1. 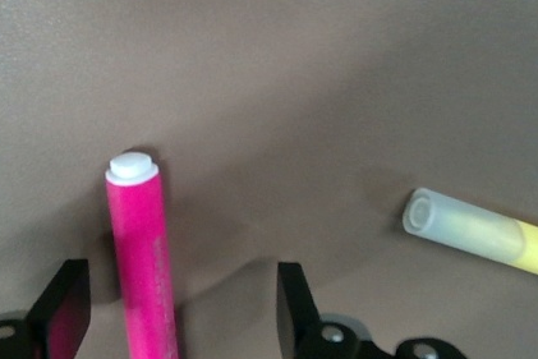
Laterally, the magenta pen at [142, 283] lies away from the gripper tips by 0.012 meters to the left.
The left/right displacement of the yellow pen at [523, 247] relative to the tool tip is 0.112 meters to the right.
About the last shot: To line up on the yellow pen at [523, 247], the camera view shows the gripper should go up.
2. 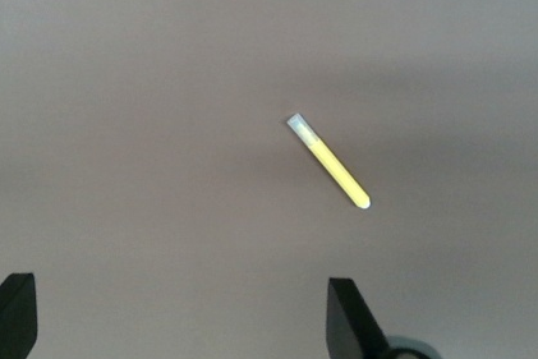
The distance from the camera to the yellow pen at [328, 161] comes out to 0.533 meters.
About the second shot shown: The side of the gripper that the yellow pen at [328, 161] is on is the right.
